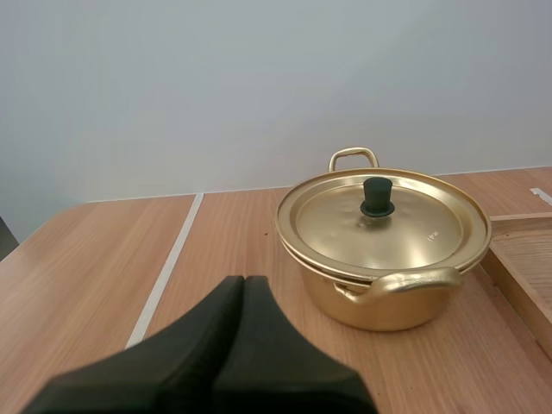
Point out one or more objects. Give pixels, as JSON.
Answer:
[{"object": "pot", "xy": [384, 267]}]

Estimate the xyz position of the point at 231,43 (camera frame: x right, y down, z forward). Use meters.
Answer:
(-0.061, -0.198, 0.405)

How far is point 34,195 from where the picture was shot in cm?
52.1

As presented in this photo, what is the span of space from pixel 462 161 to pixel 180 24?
415 millimetres

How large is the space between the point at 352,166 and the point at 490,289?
0.807 feet

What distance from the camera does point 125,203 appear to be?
506 mm

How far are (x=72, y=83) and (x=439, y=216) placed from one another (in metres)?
0.464

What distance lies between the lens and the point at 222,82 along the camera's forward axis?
1.406 ft

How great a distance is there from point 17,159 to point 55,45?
18.9 cm

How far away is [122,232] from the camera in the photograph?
1.432ft

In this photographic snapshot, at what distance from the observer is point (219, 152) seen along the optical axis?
0.477m

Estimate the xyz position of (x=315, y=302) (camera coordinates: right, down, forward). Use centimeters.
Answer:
(2.8, 8.3, 29.0)

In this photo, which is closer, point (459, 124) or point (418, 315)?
point (418, 315)

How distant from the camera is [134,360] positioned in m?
0.062

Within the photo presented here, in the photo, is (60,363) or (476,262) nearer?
(476,262)

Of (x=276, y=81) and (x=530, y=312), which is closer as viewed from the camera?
(x=530, y=312)

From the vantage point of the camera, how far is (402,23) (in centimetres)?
39.0

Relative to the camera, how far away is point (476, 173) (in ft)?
1.568
